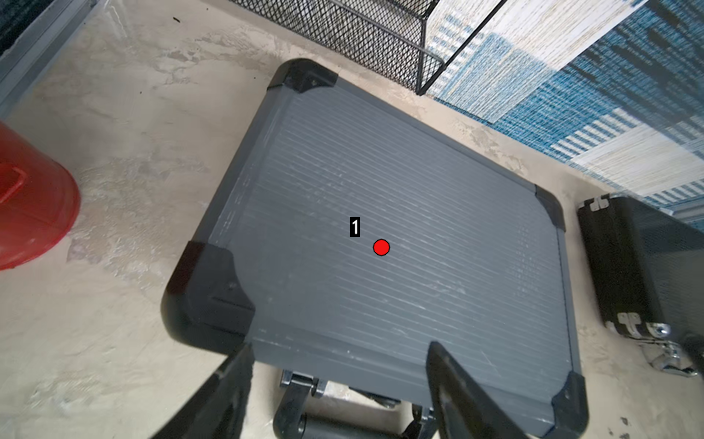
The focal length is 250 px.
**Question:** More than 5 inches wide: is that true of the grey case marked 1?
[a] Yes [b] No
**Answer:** a

